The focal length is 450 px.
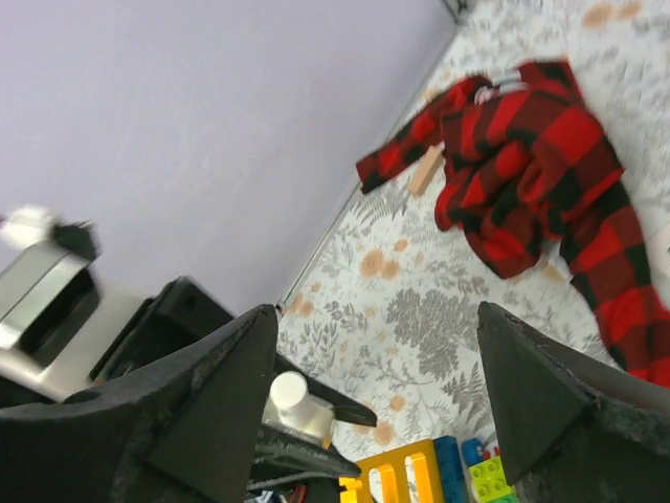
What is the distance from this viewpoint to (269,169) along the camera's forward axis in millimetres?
779

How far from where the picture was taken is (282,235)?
0.837 m

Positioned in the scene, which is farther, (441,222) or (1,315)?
(441,222)

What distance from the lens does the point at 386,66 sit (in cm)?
81.6

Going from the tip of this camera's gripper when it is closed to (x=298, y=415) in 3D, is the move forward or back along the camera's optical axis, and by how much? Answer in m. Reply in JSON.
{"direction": "forward", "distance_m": 0.066}

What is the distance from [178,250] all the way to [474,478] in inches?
22.07

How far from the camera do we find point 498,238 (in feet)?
1.530

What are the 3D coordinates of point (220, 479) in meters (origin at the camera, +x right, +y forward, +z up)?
(-0.025, 0.102, -0.050)

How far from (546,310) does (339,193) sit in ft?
1.602

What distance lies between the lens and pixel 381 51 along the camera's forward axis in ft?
2.625

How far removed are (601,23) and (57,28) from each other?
0.683 meters

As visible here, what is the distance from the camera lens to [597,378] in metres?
0.079

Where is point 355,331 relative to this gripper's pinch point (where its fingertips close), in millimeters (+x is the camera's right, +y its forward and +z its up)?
(17, 498, -94)

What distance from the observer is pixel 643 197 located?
1.424 feet

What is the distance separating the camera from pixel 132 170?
0.679 m

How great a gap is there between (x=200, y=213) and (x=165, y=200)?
0.056m

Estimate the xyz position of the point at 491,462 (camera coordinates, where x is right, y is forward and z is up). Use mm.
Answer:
(140, 390, -189)

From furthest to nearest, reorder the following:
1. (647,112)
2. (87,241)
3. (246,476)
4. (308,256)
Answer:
(308,256)
(647,112)
(87,241)
(246,476)

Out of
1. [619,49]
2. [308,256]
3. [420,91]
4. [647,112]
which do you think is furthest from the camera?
[308,256]

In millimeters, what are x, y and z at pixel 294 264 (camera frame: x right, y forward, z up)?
(-74, 873, -25)

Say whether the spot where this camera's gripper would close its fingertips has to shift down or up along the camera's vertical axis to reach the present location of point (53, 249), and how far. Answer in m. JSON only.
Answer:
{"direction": "up", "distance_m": 0.021}

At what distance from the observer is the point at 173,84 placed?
0.663 meters

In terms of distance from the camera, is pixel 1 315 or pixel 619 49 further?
pixel 619 49

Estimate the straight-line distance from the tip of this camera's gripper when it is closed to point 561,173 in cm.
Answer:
29.7

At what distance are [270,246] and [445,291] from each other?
1.233 ft

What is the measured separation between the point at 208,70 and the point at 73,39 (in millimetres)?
165

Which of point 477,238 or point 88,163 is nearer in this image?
point 477,238
